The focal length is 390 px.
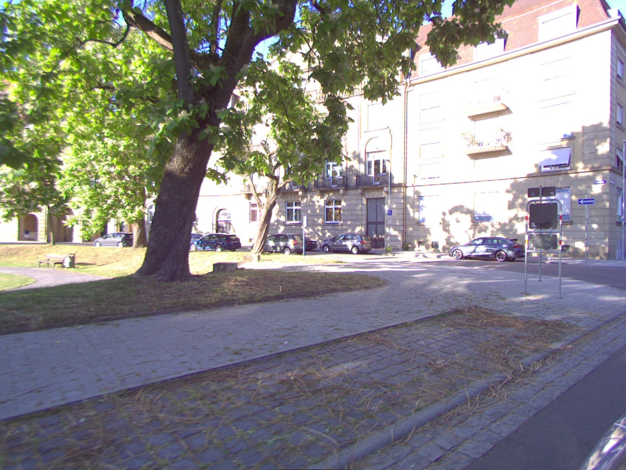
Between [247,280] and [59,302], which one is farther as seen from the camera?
[247,280]

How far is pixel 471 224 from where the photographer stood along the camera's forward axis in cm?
3035

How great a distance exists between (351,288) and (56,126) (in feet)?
33.4

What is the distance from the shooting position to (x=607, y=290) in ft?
32.6

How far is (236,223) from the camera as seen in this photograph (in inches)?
1677

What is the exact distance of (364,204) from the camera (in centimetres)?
3534

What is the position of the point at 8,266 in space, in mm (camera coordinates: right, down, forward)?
(-17559, 1755, 22438)

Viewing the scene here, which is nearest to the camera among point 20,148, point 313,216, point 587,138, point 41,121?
point 20,148

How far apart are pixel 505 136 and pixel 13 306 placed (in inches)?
1170

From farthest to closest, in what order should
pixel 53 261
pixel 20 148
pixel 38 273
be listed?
1. pixel 53 261
2. pixel 38 273
3. pixel 20 148

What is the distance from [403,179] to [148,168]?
88.4ft

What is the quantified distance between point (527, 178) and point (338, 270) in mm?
20562

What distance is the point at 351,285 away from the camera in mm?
9417

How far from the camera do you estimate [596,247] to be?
24.0 metres

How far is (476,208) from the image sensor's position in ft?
96.7

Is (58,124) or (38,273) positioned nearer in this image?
(58,124)

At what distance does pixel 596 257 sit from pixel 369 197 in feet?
57.6

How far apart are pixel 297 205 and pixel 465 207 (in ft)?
53.9

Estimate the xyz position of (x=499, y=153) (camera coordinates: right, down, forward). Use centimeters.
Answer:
(1363, -576, 2832)

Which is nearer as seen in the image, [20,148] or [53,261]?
[20,148]

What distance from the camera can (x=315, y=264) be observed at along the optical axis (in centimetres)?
1500

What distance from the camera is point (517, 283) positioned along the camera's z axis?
10.2 metres

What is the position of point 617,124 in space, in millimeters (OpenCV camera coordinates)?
(19187, -6702, 24299)
